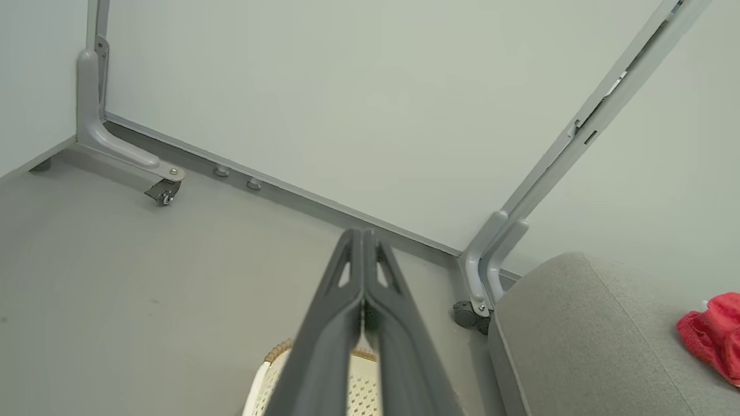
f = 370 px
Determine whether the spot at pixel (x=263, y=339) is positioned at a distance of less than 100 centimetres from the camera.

yes

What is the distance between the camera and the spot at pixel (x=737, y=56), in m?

0.747

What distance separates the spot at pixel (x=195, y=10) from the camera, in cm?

68.7

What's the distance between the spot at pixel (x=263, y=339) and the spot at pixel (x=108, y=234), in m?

0.349

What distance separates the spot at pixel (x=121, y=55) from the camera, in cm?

72.5

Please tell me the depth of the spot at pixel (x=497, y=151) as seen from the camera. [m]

0.854

